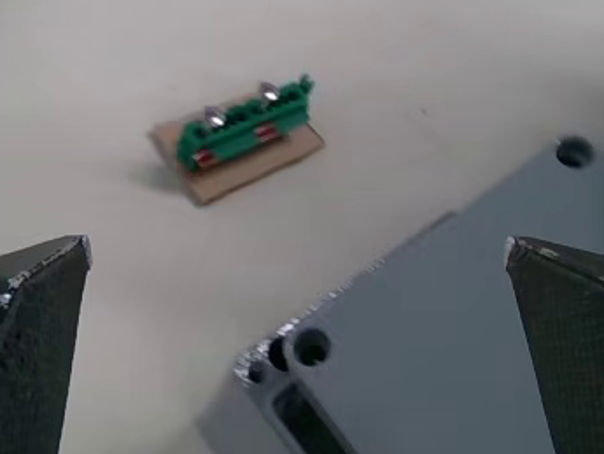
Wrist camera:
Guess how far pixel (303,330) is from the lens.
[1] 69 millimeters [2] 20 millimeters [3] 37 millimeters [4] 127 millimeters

[4] 127 millimeters

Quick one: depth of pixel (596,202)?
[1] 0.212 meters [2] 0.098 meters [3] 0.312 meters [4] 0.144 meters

[4] 0.144 meters

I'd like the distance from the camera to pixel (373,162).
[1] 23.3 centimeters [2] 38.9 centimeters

[1] 23.3 centimeters

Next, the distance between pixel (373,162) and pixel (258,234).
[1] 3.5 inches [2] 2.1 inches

[2] 2.1 inches

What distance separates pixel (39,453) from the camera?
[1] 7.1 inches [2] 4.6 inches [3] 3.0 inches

[3] 3.0 inches

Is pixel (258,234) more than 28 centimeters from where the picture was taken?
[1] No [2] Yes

[1] No

